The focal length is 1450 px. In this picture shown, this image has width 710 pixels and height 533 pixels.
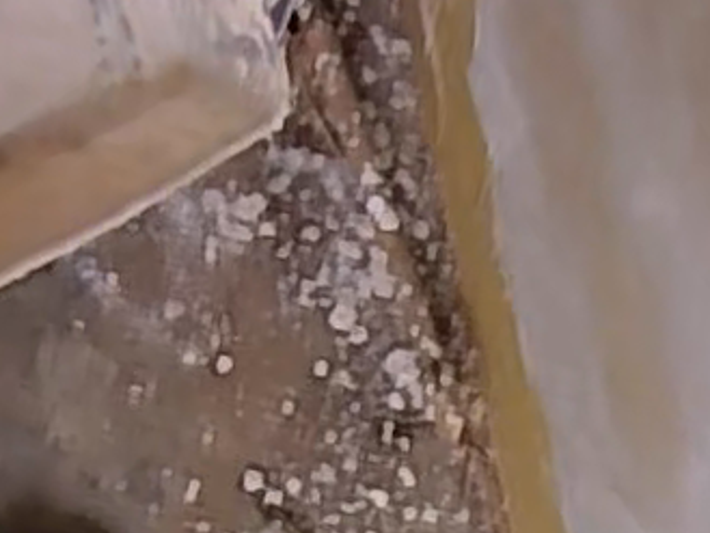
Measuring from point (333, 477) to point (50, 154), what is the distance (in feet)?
2.78

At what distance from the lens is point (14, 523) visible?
1387 mm

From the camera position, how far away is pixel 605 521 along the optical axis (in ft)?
3.40

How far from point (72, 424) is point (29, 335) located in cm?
10.2

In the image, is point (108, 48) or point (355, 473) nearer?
point (108, 48)

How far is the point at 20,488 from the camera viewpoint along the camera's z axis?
1.40 m

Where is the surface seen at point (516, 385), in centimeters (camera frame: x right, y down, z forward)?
(15.3, 11.3, 139.9)

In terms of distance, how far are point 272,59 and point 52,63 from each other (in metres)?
0.09

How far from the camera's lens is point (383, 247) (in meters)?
1.45

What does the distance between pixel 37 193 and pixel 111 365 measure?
876mm

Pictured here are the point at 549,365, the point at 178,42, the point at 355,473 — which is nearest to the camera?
the point at 178,42

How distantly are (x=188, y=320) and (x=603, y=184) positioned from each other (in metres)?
0.63

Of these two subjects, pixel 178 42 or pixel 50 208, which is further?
pixel 178 42

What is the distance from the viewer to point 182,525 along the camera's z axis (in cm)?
138.0

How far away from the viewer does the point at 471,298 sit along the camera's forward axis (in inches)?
56.57

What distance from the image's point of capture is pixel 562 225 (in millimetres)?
1044

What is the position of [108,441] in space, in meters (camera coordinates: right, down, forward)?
(-0.242, 0.172, 1.418)

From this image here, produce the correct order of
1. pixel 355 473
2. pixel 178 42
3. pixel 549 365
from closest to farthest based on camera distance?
pixel 178 42 < pixel 549 365 < pixel 355 473

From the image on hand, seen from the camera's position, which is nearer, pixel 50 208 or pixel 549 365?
pixel 50 208

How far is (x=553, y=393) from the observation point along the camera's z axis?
1.16 m

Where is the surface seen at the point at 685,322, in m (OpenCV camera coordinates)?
(0.183, 0.031, 0.823)

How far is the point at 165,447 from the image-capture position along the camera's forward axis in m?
1.41

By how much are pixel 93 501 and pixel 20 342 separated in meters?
0.18
